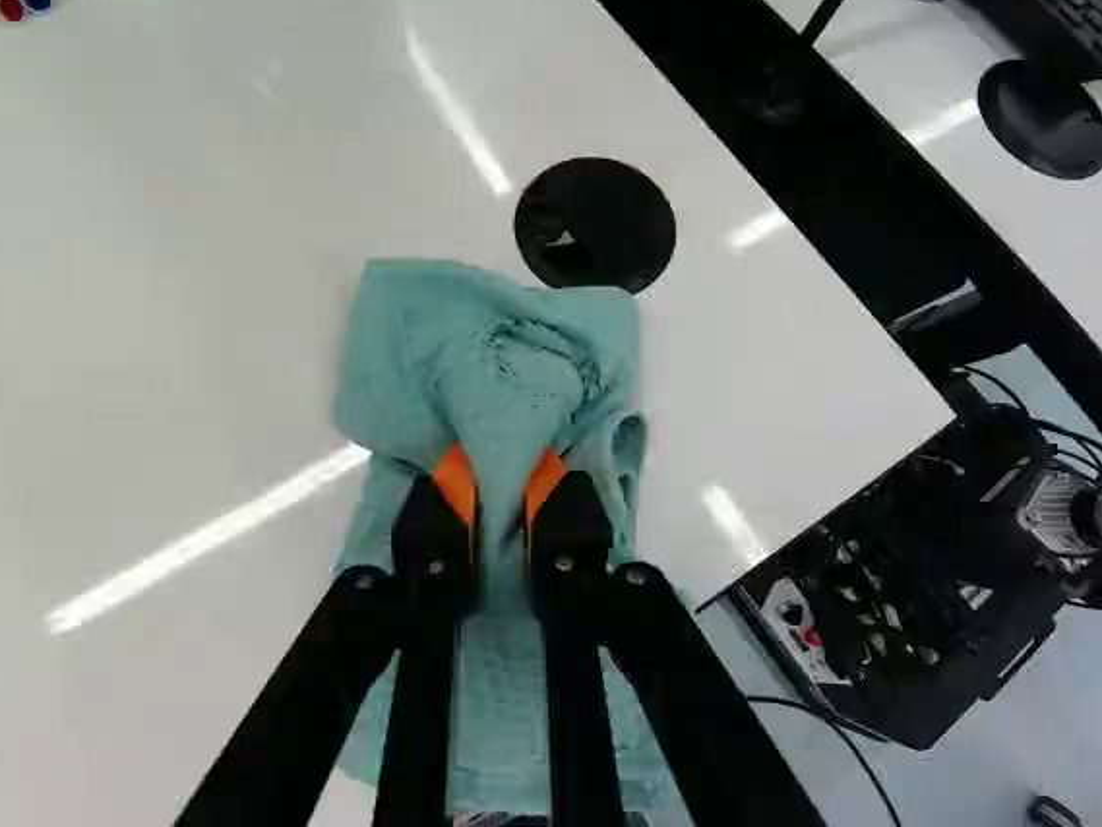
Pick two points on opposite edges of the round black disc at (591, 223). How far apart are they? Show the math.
Physical size: about 9.0 cm
Edge pixels: (515, 218), (675, 230)
Size in the image = sqrt((675 - 515)^2 + (230 - 218)^2) = 160 px
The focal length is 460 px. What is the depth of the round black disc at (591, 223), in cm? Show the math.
Depth = focal length * physical size / size in the image = 460 * 9.0 / 160 = 25.9 cm
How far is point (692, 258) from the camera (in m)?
0.26
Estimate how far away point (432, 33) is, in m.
0.29
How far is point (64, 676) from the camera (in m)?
0.20
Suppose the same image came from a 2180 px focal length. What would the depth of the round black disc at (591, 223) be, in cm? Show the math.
Depth = focal length * physical size / size in the image = 2180 * 9.0 / 160 = 122.6 cm
